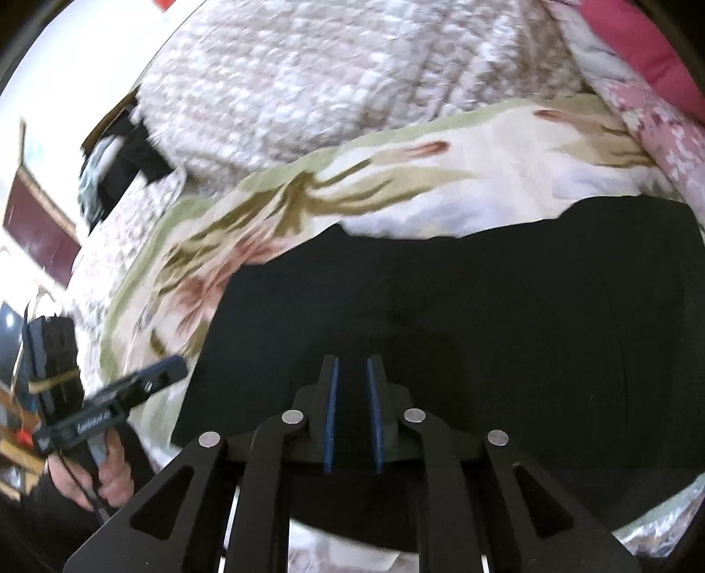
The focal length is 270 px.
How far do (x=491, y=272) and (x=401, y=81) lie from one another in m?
0.359

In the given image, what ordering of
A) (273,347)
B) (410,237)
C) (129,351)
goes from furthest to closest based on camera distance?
(129,351), (410,237), (273,347)

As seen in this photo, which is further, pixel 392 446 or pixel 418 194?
pixel 418 194

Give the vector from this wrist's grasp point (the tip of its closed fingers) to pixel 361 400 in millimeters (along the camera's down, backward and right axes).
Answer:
(22, -15, 5)

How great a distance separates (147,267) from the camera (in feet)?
1.465

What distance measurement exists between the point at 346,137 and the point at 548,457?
0.494 meters

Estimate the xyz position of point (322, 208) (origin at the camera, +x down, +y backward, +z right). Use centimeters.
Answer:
(-10.8, -32.0, -3.5)

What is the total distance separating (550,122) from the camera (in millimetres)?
189

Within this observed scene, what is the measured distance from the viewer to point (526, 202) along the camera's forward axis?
0.179 meters

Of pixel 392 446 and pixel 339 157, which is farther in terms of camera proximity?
pixel 339 157

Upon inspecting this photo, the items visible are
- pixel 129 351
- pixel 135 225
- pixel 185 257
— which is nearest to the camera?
pixel 129 351

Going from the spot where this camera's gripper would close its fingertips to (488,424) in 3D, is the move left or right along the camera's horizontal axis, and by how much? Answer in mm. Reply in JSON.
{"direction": "right", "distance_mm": 62}

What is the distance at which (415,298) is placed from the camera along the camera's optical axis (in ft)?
0.546

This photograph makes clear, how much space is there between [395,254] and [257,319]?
12.5 cm

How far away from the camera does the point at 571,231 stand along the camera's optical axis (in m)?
0.119

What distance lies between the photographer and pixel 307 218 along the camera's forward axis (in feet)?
1.080

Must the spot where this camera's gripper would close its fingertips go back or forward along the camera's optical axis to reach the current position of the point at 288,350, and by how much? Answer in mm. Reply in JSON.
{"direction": "forward", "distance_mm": 58}

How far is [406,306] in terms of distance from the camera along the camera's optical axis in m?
0.166

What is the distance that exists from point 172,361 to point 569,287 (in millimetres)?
274

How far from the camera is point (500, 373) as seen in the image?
113 millimetres

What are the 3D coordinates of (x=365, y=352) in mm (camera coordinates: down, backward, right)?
(34, -160, 9)

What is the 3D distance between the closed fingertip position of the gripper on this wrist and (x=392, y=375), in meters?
0.027

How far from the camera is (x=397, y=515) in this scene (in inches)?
4.06

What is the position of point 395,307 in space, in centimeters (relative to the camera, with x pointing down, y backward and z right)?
(0.7, -17.0, 2.8)

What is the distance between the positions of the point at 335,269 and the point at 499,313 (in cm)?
12.9

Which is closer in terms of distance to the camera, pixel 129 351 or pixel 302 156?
pixel 129 351

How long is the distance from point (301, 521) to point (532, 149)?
1.177 ft
